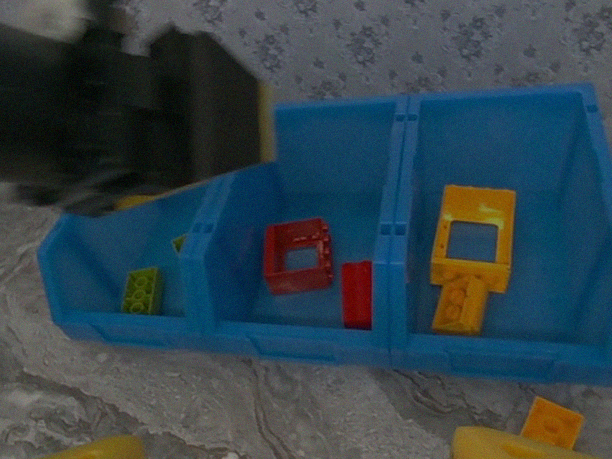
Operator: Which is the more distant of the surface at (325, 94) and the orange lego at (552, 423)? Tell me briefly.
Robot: It would be the surface at (325, 94).
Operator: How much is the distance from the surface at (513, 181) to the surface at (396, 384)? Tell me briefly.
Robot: It's about 24.3 cm.
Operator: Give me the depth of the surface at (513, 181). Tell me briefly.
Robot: The surface at (513, 181) sits about 51.2 cm away.
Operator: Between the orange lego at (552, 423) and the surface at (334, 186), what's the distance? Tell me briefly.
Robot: I'd say 31.8 cm.
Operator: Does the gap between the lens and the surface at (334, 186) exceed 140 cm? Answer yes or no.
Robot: no
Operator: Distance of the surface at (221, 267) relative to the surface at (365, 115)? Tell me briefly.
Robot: Around 20.4 cm.
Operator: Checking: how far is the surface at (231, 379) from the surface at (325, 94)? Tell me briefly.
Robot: approx 37.6 cm
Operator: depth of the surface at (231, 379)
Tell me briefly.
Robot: Estimated at 43.8 cm.
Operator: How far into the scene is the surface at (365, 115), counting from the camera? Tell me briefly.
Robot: Roughly 49.5 cm.
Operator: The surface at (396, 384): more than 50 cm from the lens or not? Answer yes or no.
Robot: no
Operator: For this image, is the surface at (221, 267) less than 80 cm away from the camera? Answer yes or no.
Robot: yes
